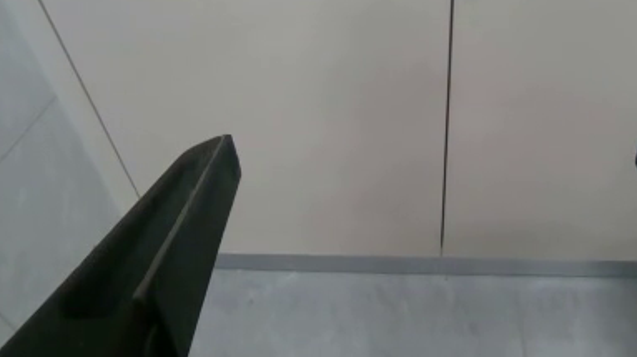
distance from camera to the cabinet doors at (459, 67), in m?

About 0.507 m.

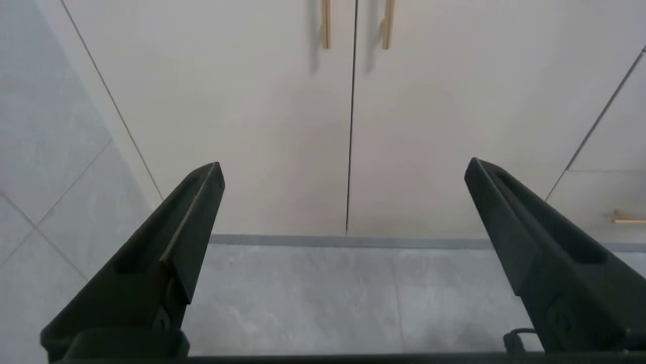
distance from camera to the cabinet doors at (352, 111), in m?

About 0.512 m.

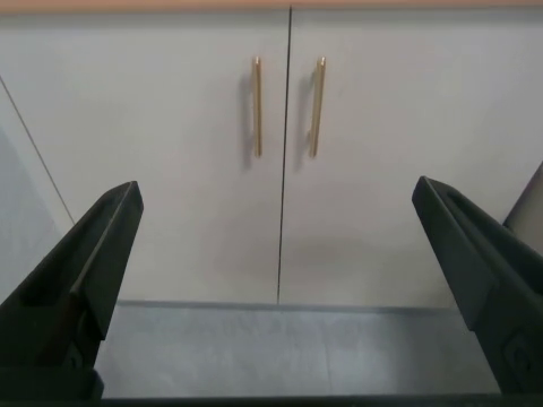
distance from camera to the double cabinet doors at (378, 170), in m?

About 0.564 m.

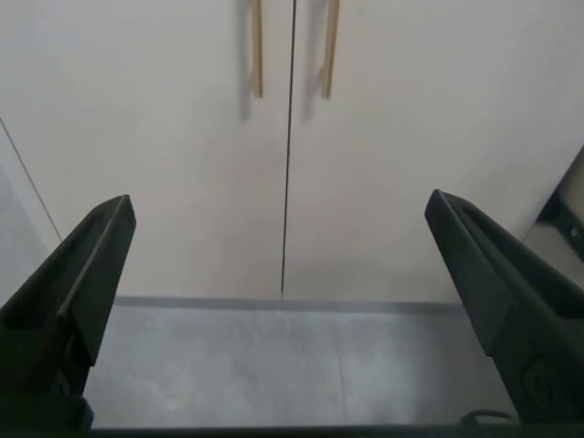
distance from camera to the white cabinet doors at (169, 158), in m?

About 0.531 m.

